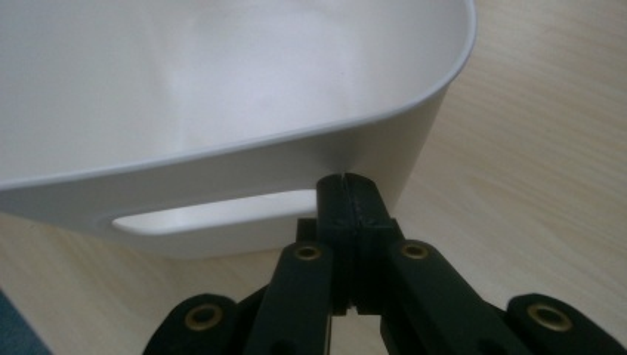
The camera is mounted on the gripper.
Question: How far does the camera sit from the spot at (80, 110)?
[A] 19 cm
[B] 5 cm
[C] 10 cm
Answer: A

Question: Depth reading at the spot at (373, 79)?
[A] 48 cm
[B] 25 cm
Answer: B

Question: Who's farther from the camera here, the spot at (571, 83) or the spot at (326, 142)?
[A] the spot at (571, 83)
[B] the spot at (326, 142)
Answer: A

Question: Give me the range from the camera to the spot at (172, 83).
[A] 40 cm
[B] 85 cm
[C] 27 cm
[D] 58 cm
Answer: C

